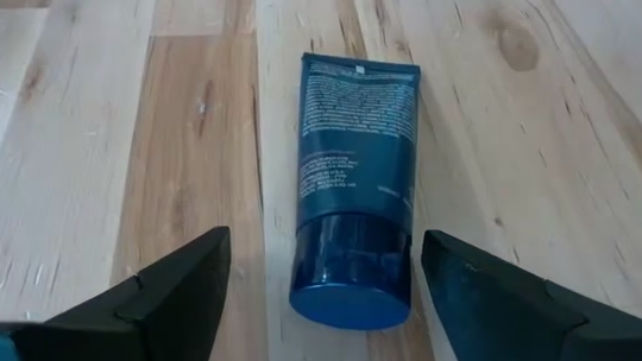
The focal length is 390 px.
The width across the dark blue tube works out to 31 mm.
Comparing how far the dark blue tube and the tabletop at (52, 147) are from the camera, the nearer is the dark blue tube.
